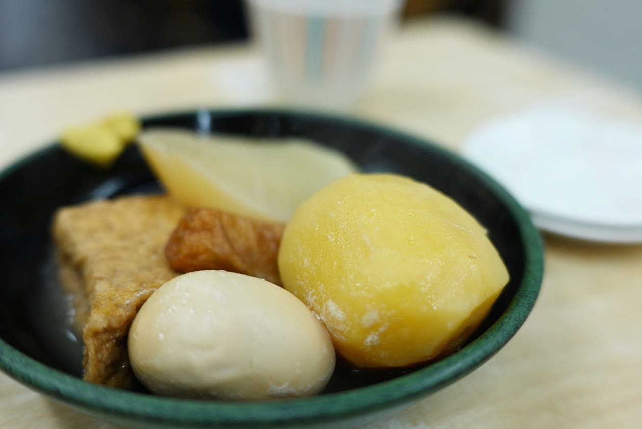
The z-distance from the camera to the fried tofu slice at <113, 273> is 242mm.
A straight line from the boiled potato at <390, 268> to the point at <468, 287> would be 22mm long.
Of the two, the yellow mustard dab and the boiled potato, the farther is the yellow mustard dab.
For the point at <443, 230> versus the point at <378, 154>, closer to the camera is the point at <443, 230>.
